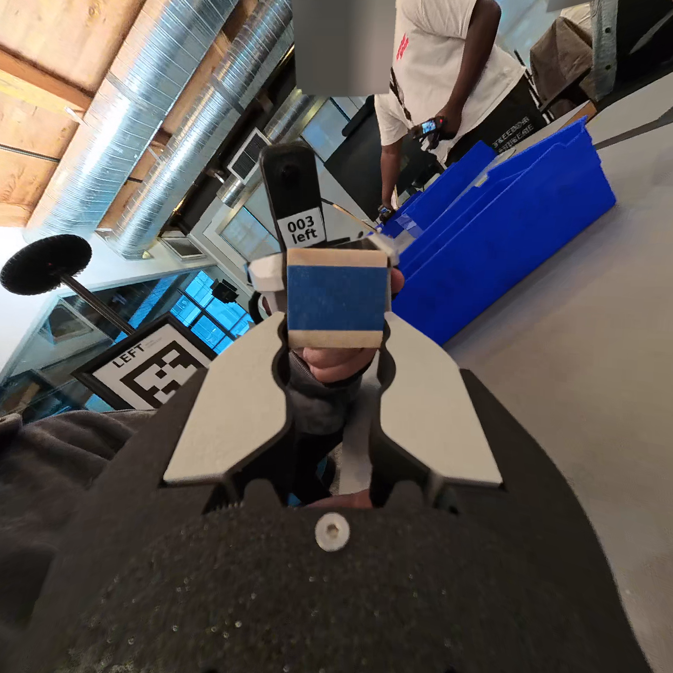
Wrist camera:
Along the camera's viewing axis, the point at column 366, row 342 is 11.4 cm out.
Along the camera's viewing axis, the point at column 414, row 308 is 35.7 cm out.
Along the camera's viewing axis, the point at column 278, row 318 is 11.9 cm out.
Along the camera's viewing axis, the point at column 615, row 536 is 13.1 cm out.
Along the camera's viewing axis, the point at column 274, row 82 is 386.6 cm out.
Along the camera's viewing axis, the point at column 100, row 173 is 242.5 cm out.
